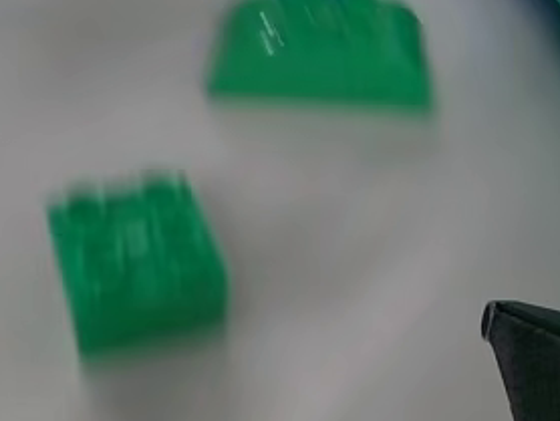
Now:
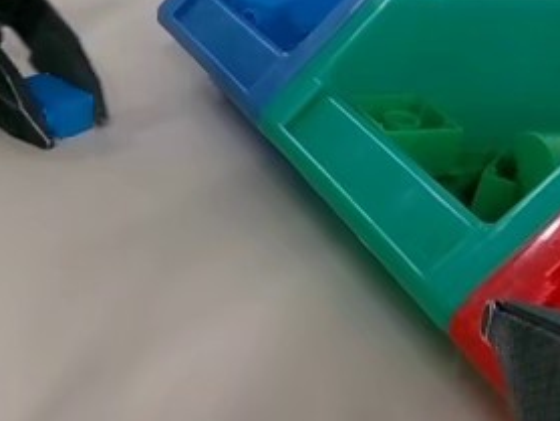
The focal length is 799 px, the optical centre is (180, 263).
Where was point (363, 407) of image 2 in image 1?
out of view
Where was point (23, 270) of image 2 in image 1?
[203, 144]
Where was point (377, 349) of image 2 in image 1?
out of view
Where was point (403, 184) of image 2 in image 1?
out of view
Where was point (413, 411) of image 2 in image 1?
out of view
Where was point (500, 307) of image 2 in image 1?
on the gripper
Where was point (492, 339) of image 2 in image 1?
on the gripper
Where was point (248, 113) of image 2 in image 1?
out of view
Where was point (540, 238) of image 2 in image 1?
out of view
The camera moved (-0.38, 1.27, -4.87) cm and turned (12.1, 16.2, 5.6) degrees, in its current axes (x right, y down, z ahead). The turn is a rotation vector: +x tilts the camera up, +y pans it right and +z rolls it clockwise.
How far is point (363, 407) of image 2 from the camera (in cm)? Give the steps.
In image 1: out of view, so can't triangulate
Estimated depth: about 21.4 cm
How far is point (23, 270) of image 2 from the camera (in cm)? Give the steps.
In image 1: (203, 144)
Lens distortion: small
With the camera's turn undone = (203, 144) rotated by (-12.1, -16.2, -5.6) degrees = (-31, 323)
Disparity in x = -31 - 23 = -54 px
Pixels from centre = -31 - 180 = -211 px
Depth = (focal length * move right - pixels from centre * move ahead) / disparity = (799 * (-0.38) - (-211) * (-4.87)) / (-54) = (-303.62 - 1027.57) / (-54) = -1331.19 / (-54) = 24.7 cm
